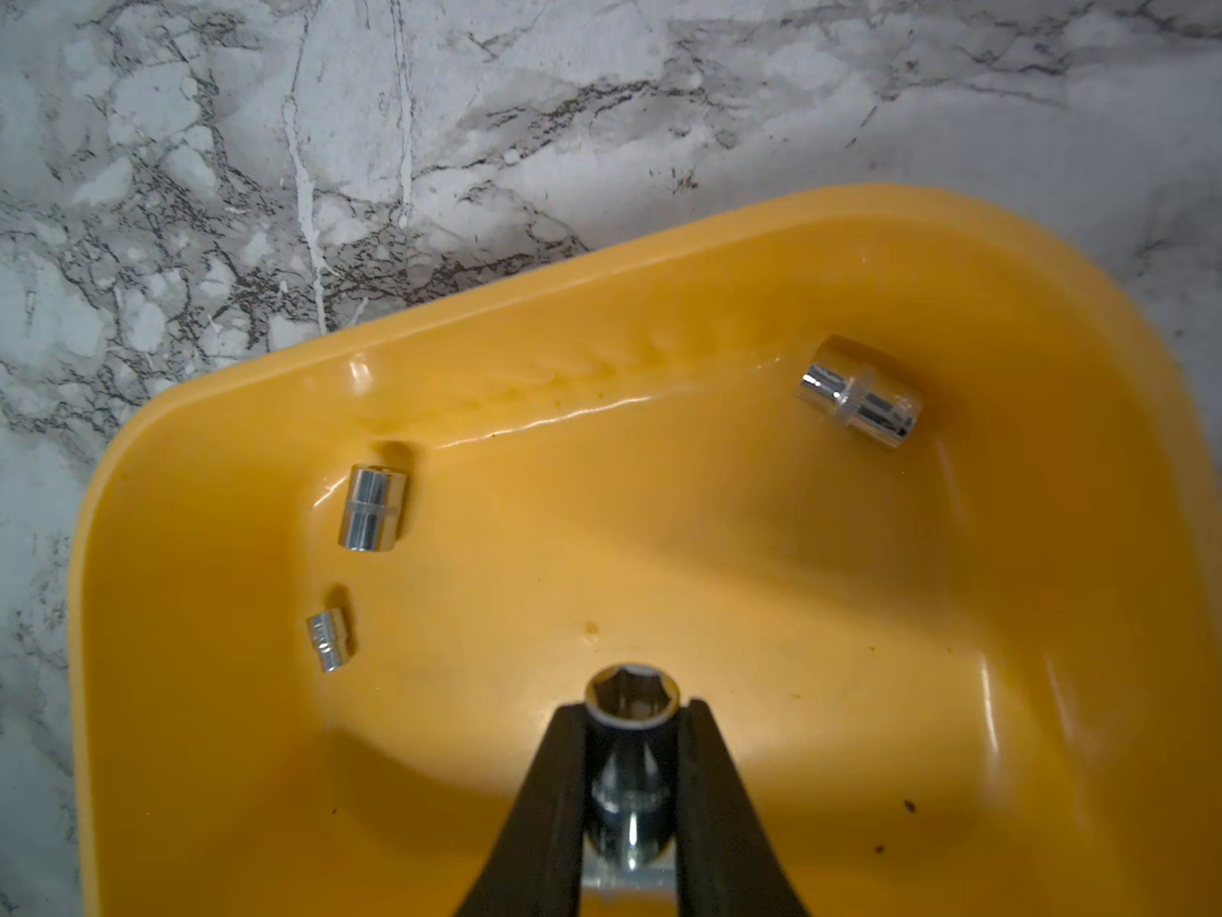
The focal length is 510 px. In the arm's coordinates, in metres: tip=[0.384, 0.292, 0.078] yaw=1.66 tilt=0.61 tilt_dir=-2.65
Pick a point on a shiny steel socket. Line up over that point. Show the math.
Shiny steel socket: at (631, 774)
Where the gripper would land: (635, 740)
Gap right in the image: about 0.004 m
Gap up in the image: about 0.002 m
Image right, in the arm's axes = (cos(yaw), sin(yaw)) = (cos(1.66), sin(1.66)) = (-0.089, 0.996)
Image up, in the arm's axes = (-sin(yaw), cos(yaw)) = (-0.996, -0.089)
Move = gap right * image right + gap up * image up = 0.004 * (-0.089, 0.996) + 0.002 * (-0.996, -0.089) = (-0.002, 0.004) m
Goal = tip + move = (0.384, 0.292) + (-0.002, 0.004) = (0.382, 0.296) m
Distance to move = sqrt((-0.002)^2 + 0.004^2) = 0.004 m
Lined up before moving (within 0.02 m)? 0.004 < 0.02, so yes
